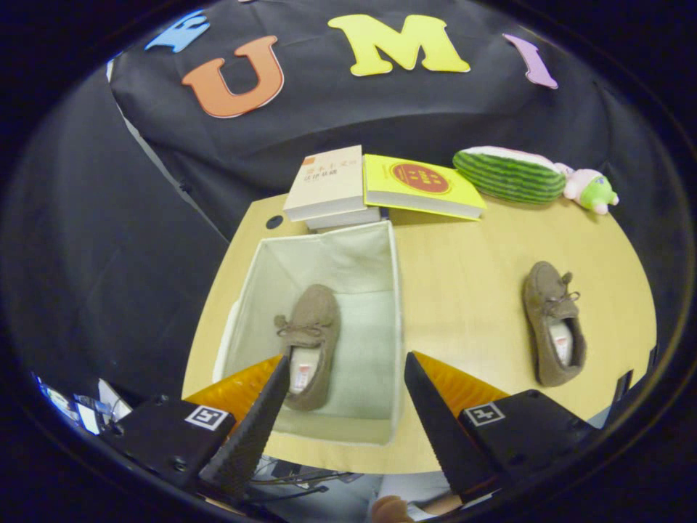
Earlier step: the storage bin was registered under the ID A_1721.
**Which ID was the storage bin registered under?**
A_1721

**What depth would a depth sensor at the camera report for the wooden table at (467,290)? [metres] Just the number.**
0.37

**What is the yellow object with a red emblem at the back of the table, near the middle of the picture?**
A book

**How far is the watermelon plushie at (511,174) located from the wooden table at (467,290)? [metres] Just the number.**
0.32

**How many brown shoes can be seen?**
There are two brown shoes.

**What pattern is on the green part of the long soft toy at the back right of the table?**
Dark and light green stripes

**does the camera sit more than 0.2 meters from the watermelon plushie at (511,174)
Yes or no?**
yes

